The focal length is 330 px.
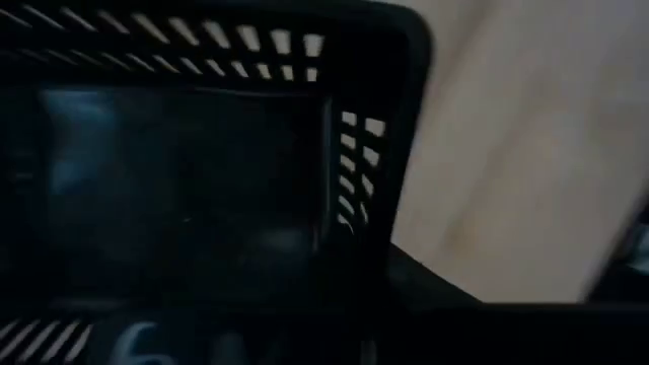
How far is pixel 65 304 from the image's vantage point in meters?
0.13

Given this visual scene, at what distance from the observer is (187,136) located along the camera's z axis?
125 mm

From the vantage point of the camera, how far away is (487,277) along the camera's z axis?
19.7 cm

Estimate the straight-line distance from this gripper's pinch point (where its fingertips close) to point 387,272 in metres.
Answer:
0.04

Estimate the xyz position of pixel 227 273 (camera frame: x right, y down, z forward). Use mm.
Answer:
(-43, 38, 141)

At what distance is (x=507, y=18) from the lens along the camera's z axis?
0.518 ft

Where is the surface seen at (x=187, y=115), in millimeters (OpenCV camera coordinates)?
(-52, -27, 123)

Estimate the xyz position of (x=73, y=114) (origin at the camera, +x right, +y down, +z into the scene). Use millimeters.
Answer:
(-90, -26, 116)

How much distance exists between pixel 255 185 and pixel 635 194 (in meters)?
0.27

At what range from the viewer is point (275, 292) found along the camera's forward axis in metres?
0.15

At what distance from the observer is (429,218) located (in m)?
0.17

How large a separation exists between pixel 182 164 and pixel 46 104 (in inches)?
1.91

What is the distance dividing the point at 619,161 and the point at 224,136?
0.825ft

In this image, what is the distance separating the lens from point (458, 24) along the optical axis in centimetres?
14.9

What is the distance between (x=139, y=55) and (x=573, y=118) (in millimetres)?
222

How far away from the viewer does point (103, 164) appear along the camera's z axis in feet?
0.40

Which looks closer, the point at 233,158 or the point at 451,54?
the point at 233,158

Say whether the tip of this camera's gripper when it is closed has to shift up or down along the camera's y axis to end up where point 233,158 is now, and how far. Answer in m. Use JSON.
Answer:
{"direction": "up", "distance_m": 0.030}

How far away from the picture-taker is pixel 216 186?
132 mm

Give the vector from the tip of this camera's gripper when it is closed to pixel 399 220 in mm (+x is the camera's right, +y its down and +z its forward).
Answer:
(26, -2, 54)

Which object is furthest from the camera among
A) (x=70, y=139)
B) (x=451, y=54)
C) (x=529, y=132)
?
(x=529, y=132)

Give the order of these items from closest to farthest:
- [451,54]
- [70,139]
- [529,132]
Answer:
[70,139], [451,54], [529,132]

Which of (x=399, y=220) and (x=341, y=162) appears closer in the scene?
(x=341, y=162)

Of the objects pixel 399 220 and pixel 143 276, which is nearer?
pixel 143 276

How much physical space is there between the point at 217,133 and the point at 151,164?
2.8cm

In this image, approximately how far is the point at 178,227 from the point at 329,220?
62 millimetres

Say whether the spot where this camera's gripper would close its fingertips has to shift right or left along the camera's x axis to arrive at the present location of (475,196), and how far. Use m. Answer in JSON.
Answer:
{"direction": "right", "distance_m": 0.070}
